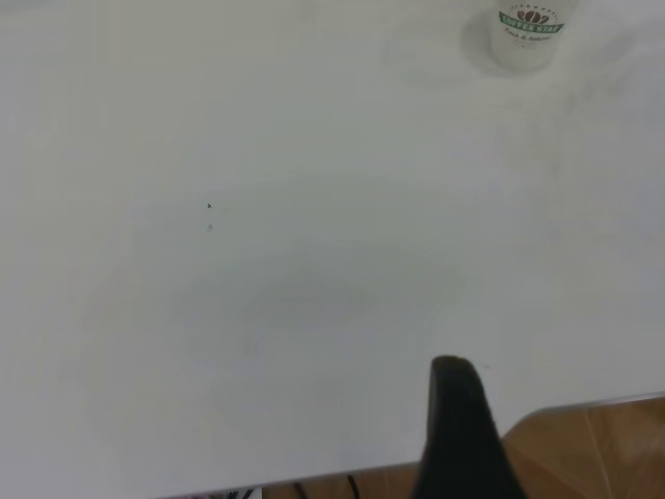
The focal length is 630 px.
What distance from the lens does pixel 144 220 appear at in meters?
0.551

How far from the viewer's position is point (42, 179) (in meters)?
0.572

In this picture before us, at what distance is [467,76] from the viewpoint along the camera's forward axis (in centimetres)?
60.7

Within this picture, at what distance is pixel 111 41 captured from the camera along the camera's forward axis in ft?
2.102

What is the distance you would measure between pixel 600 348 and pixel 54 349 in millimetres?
421

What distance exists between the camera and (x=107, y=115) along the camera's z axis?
1.971ft

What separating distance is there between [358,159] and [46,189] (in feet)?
0.911

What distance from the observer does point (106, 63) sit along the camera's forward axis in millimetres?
628

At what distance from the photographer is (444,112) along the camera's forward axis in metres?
0.590

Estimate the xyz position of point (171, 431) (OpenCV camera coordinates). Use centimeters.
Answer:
(-12.3, 12.9, 47.2)

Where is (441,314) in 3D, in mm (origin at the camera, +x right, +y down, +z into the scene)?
(80, 46, 504)

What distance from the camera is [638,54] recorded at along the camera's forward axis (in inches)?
24.07

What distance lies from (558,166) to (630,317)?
14.4 cm

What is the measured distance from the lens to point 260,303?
1.686 feet

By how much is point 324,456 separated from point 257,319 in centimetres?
11.9

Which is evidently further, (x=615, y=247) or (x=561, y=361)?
(x=615, y=247)

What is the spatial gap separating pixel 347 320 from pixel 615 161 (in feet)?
0.905

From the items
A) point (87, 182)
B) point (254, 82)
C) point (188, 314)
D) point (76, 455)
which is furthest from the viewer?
point (254, 82)

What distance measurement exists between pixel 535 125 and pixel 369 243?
193 mm

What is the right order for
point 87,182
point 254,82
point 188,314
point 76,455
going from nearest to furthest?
point 76,455 → point 188,314 → point 87,182 → point 254,82

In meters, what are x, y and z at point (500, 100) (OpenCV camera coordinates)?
(0.149, -0.146, 0.594)

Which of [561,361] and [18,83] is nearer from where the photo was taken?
[561,361]

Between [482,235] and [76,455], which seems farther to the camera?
[482,235]
